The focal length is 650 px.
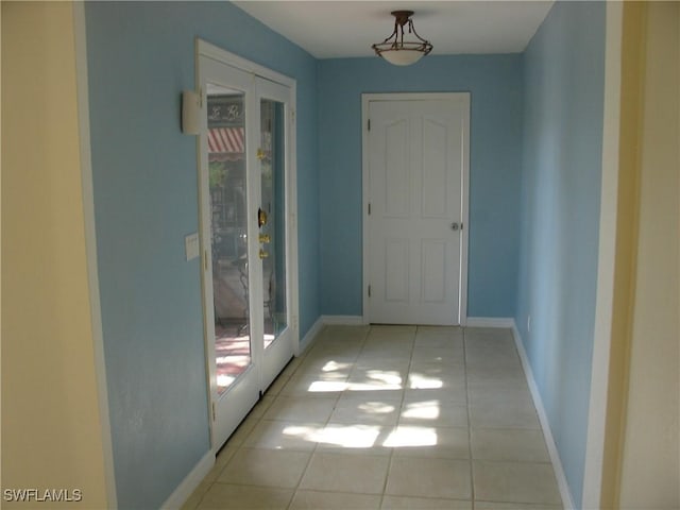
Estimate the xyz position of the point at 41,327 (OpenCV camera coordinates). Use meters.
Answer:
(-0.98, 0.24, 2.12)

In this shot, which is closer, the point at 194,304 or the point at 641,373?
the point at 641,373

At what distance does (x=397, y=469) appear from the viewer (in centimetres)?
313

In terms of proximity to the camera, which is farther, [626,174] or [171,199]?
[171,199]

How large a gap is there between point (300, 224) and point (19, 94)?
10.1 feet

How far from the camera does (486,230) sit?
557 cm

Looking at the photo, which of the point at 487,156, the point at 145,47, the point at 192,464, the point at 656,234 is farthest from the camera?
the point at 487,156

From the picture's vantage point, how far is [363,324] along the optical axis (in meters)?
5.84

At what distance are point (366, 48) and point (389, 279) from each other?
2000mm

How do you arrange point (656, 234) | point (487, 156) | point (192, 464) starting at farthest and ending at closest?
point (487, 156) → point (192, 464) → point (656, 234)

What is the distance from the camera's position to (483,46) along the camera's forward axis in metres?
4.99

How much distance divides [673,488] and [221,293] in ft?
7.47

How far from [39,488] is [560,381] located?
2243mm

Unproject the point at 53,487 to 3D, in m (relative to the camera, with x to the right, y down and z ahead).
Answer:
(-0.98, 0.79, 2.21)

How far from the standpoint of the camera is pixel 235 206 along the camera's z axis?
3.59 metres

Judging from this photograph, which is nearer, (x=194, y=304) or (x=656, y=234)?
(x=656, y=234)

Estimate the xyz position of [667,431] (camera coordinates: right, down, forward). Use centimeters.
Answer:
(100, 54, 196)

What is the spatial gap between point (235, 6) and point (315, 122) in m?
2.07

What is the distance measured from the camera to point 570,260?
9.37 feet

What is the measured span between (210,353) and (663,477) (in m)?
2.00

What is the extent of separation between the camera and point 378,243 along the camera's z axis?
18.9 ft

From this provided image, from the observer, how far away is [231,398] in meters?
3.53

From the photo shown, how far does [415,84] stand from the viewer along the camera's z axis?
5.49m
